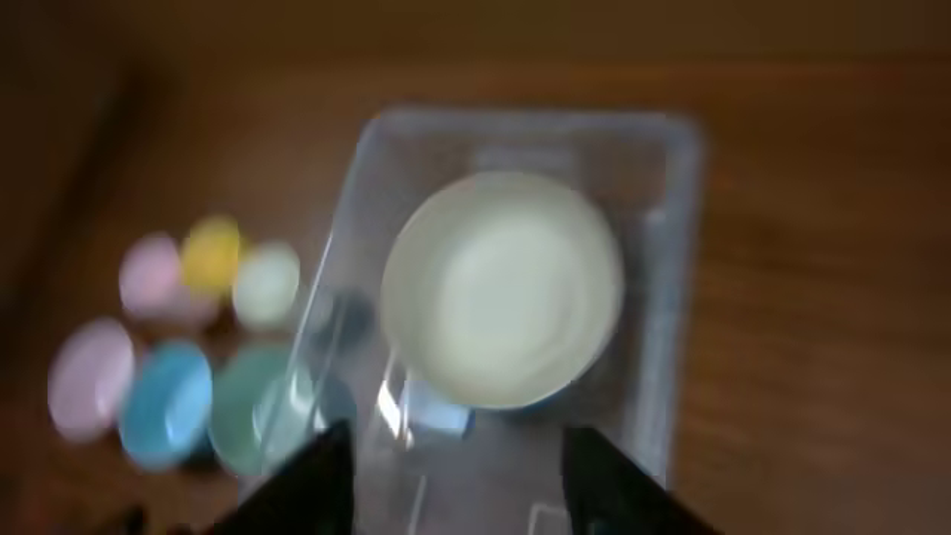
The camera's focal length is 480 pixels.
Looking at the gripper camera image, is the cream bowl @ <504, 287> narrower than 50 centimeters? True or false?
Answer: True
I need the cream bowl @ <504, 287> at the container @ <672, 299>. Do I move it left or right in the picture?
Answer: Right
